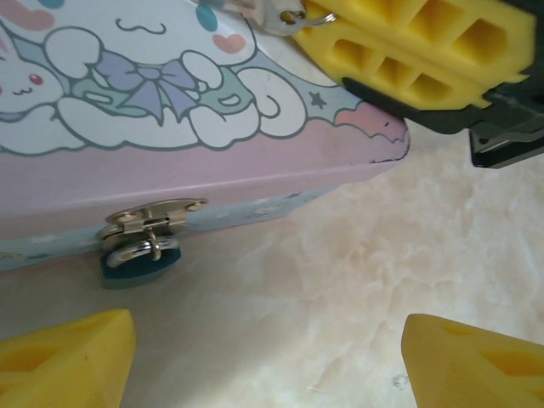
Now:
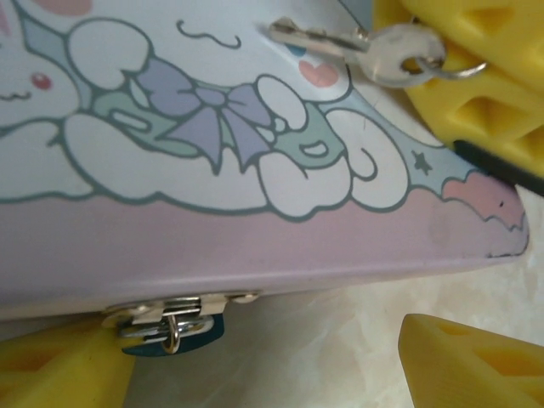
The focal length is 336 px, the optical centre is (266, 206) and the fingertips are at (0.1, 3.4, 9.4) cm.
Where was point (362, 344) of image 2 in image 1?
[302, 255]
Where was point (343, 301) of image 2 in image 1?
[287, 221]
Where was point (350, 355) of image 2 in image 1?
[290, 263]
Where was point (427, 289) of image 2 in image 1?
[364, 218]
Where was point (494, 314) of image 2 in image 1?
[427, 244]
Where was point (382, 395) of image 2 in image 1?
[316, 295]
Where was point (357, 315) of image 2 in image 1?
[299, 233]
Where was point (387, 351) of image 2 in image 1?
[324, 262]
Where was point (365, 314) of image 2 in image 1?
[306, 233]
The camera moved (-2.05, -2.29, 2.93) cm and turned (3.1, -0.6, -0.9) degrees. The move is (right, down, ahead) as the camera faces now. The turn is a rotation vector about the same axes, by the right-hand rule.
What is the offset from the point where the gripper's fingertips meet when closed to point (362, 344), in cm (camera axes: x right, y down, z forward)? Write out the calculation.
In image 1: (302, 255)
Lens distortion: small
With the camera's turn undone = (302, 255) rotated by (-3.1, 0.6, 0.9) degrees = (305, 274)
Disparity in y = 274 − 344 = -70 px
Pixels from centre = 274 − 206 = 68 px
Depth = (focal length × move down − pixels from centre × move ahead) / disparity = (336 × (-2.29) − 68 × 2.93) / (-70) = (-769.44 − 199.24) / (-70) = -968.68 / (-70) = 13.8 cm
Right of the camera = (x − centre x) × depth / focal length = (362 − 266) × 13.8 / 336 = 3.9 cm
Down from the camera = (y − centre y) × depth / focal length = (344 − 206) × 13.8 / 336 = 5.7 cm
Offset = (right, down, depth) − fingertips = (3.9, 5.7, 13.8) − (0.1, 3.4, 9.4) = (3.8, 2.3, 4.4) cm
Between the fingers? no
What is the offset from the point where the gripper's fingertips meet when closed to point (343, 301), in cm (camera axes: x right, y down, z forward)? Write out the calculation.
In image 1: (287, 221)
Lens distortion: small
With the camera's turn undone = (287, 221) rotated by (-3.1, 0.6, 0.9) degrees = (290, 240)
Disparity in y = 240 − 301 = -61 px
Pixels from centre = 240 − 206 = 34 px
Depth = (focal length × move down − pixels from centre × move ahead) / disparity = (336 × (-2.29) − 34 × 2.93) / (-61) = (-769.44 − 99.62) / (-61) = -869.06 / (-61) = 14.2 cm
Right of the camera = (x − centre x) × depth / focal length = (343 − 266) × 14.2 / 336 = 3.3 cm
Down from the camera = (y − centre y) × depth / focal length = (301 − 206) × 14.2 / 336 = 4.0 cm
Offset = (right, down, depth) − fingertips = (3.3, 4.0, 14.2) − (0.1, 3.4, 9.4) = (3.2, 0.6, 4.8) cm
Between the fingers? no
